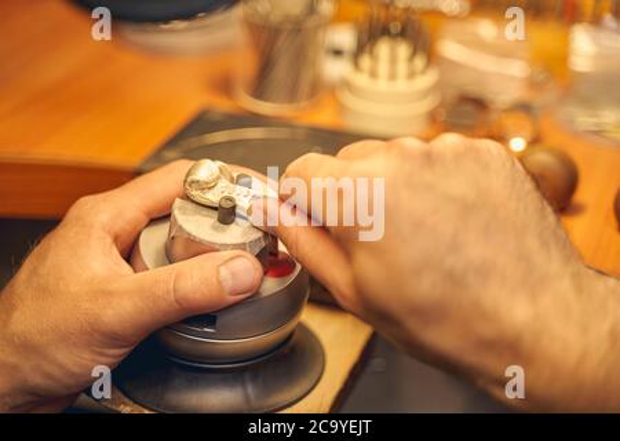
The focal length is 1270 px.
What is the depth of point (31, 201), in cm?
69.3
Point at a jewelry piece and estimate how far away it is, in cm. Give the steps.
Position in the image: (223, 186)
Edge pixels: (185, 177), (276, 197)
Size in the image = sqrt((276 - 185)^2 + (197 - 177)^2) = 93 px
True size: about 3.9 cm
Depth = focal length * true size / size in the image = 1270 * 3.9 / 93 = 53.3 cm
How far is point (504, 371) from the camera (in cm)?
48.8
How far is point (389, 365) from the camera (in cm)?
70.4
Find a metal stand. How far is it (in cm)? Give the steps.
Position in the image: (223, 379)
Edge pixels: (116, 385), (323, 368)
Size in the image = sqrt((323 - 116)^2 + (385 - 368)^2) = 208 px
True size: about 9.1 cm
Depth = focal length * true size / size in the image = 1270 * 9.1 / 208 = 55.6 cm
